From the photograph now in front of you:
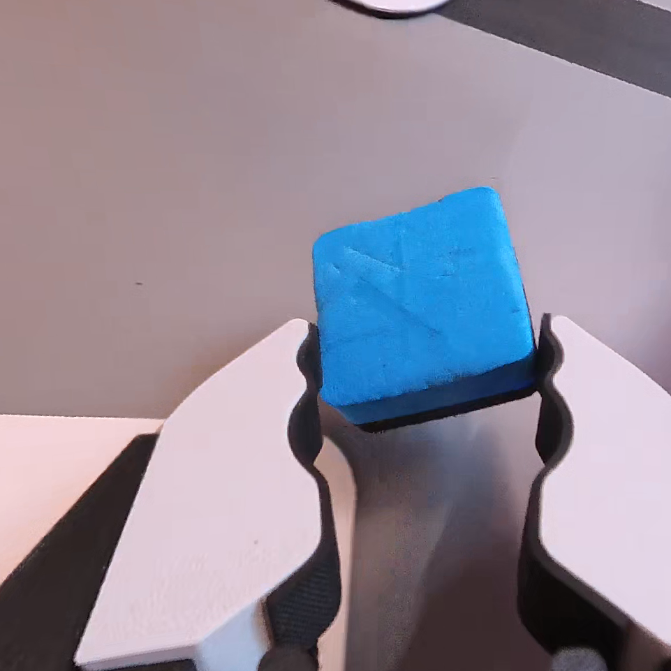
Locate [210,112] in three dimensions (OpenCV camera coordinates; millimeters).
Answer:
(-43, -84, 228)

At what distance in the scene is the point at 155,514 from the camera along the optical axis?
8.2cm

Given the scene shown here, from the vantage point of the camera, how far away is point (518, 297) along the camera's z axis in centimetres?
12.1

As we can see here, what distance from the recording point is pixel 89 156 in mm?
224

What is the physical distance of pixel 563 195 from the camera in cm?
20.0

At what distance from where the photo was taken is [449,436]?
170 millimetres

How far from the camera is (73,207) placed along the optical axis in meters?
0.21

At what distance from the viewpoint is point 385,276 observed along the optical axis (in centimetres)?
13.5

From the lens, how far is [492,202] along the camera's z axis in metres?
0.13

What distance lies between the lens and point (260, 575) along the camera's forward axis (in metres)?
0.07
